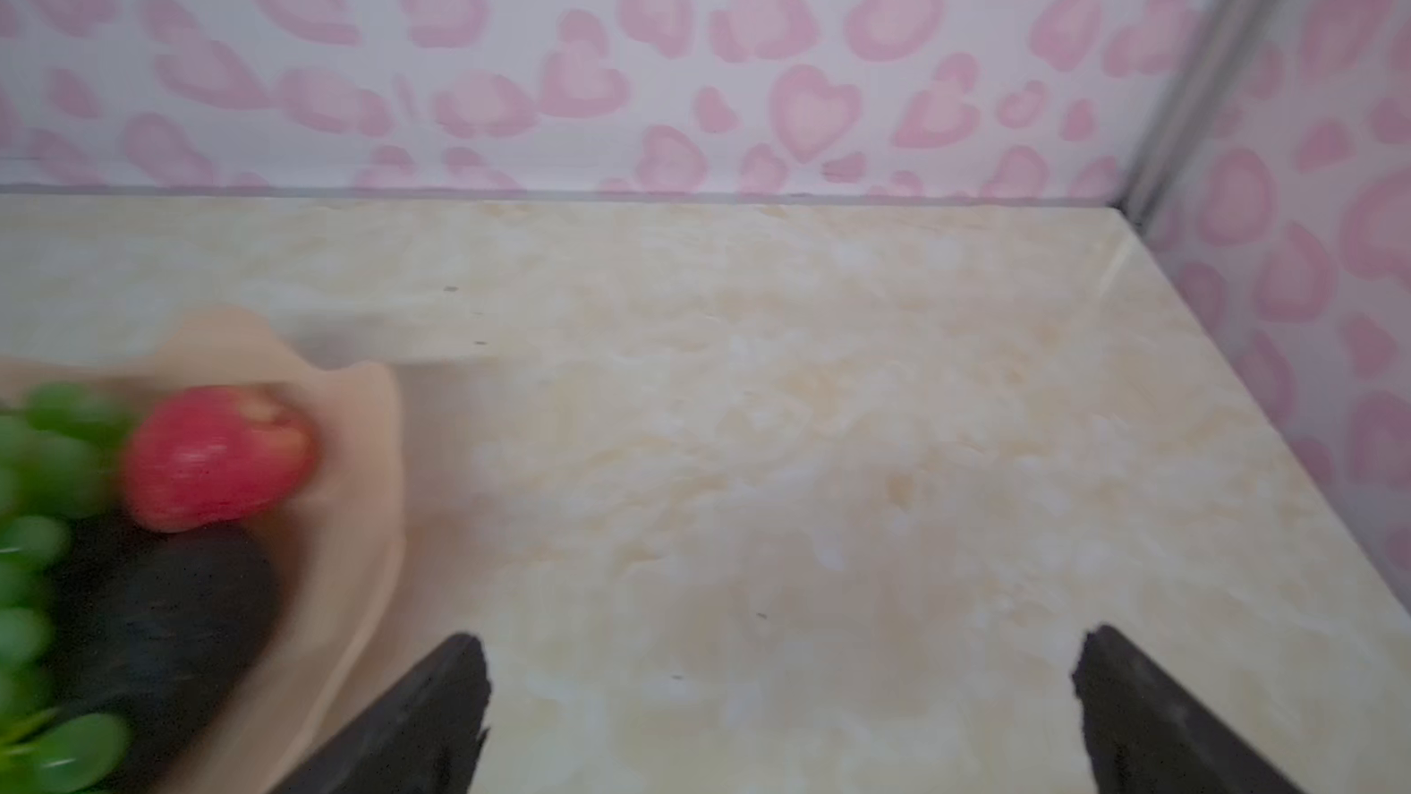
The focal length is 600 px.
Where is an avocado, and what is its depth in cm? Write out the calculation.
Location: (179, 623)
Edge pixels: (95, 601), (225, 697)
Apparent size = √((225 - 95)² + (697 - 601)²) = 162 px
Physical size ≈ 5.3 cm
Distance = focal length × physical size / apparent size = 600 × 5.3 / 162 = 19.6 cm
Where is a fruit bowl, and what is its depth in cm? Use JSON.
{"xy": [334, 533], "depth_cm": 26.2}
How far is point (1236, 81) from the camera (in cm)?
45.3
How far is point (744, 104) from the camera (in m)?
0.468
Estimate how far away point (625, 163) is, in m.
0.495
